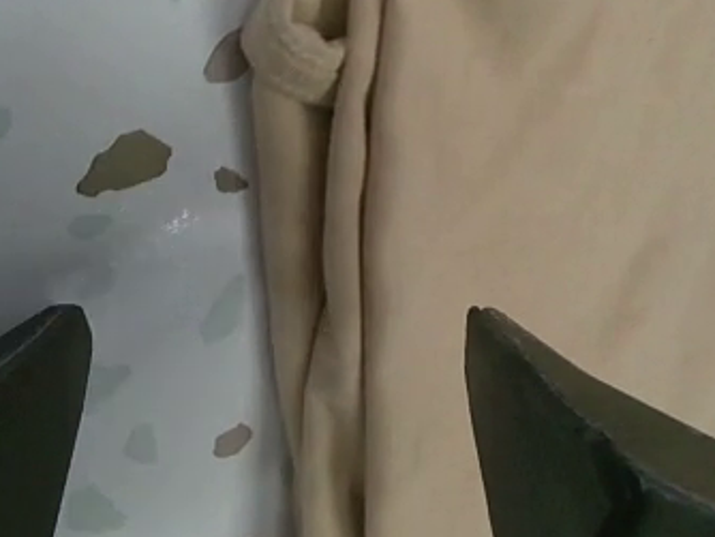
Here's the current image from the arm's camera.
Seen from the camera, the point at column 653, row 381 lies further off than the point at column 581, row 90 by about 90 mm.
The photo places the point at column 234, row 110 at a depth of 163 mm.
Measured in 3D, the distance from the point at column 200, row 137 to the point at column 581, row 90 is 102 mm.
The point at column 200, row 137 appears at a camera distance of 159 mm.
